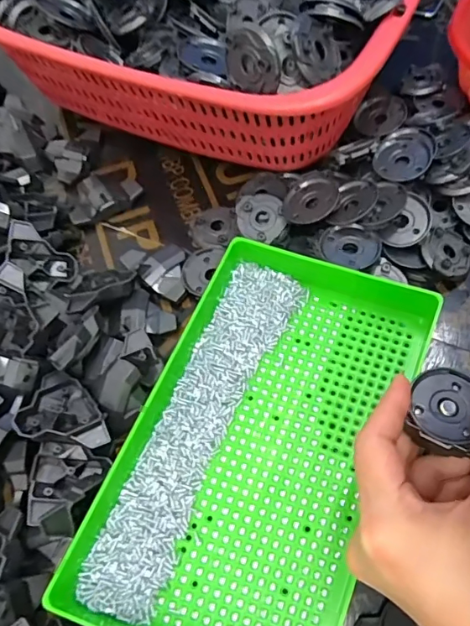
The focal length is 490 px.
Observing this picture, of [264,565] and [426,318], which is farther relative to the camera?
[426,318]

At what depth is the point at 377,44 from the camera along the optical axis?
13.33 inches

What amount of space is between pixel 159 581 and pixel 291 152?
0.30 m

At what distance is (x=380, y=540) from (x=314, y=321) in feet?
0.58

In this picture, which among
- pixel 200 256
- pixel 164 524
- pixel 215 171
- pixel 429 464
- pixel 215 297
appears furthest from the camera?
pixel 215 171

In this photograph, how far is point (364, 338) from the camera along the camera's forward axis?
323 mm

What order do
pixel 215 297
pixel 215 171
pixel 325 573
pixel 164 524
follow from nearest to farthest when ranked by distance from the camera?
pixel 325 573 < pixel 164 524 < pixel 215 297 < pixel 215 171

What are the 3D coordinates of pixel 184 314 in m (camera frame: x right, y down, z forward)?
(-0.035, 0.003, 0.375)

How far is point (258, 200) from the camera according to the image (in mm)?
386

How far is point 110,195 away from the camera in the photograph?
42.1 centimetres

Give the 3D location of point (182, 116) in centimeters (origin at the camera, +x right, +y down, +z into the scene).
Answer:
(-3.4, -14.0, 38.8)

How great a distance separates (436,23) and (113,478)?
0.50m

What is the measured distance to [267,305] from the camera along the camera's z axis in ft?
1.12

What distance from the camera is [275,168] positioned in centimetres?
40.3

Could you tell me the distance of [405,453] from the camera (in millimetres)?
231

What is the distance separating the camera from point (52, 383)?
1.078 feet

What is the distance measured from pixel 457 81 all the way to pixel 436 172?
0.422ft

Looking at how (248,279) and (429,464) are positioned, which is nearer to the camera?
(429,464)

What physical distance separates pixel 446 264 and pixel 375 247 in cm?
5.2

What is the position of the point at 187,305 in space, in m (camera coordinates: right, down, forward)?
(-0.032, -0.003, 0.376)

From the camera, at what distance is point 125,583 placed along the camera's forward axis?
0.27 meters

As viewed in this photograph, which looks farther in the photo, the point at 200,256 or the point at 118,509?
the point at 200,256

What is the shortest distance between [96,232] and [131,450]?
0.20m
